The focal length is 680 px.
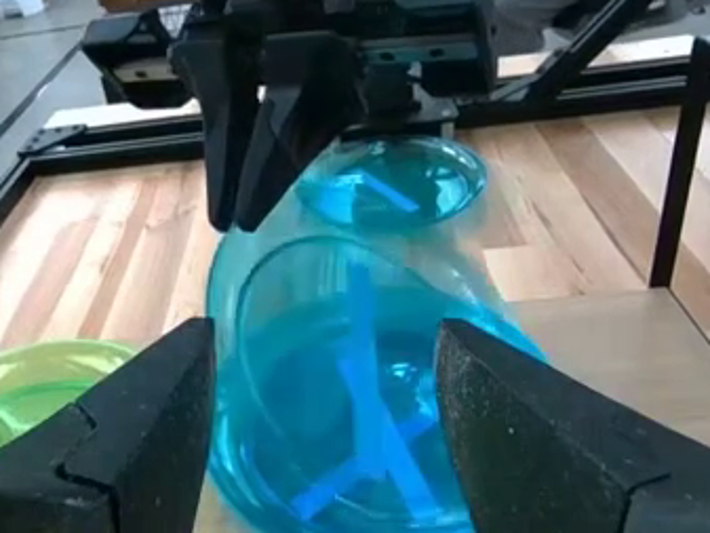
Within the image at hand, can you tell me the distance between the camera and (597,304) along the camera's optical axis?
1.241 feet

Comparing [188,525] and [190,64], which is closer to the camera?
[188,525]

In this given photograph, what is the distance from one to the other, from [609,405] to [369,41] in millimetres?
227

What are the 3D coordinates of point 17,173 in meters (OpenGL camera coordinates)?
(-0.335, 0.092, -0.640)

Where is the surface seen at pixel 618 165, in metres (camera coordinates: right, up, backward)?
(0.213, 0.084, -0.584)

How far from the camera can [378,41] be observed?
27.5 cm

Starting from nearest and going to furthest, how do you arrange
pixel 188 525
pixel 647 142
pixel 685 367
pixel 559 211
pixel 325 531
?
pixel 188 525, pixel 325 531, pixel 685 367, pixel 559 211, pixel 647 142

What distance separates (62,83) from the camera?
335.8 cm

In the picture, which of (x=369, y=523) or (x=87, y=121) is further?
(x=87, y=121)

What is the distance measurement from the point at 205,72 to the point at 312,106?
47 millimetres

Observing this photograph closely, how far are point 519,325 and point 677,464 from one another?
30.6 cm

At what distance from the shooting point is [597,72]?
0.69 m

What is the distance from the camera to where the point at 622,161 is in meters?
0.59

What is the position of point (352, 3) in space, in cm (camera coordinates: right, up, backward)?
(-0.1, 11.0, -28.1)

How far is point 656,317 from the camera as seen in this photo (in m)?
0.37

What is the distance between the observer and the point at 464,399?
0.10 metres

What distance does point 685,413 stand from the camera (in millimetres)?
314

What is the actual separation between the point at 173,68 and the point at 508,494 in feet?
0.83

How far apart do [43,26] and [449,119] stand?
4527 mm

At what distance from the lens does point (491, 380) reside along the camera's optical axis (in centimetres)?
8.7

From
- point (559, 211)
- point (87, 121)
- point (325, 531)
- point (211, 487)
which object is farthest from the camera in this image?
point (87, 121)

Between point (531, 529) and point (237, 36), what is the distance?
0.25 m

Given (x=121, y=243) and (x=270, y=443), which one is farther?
(x=121, y=243)
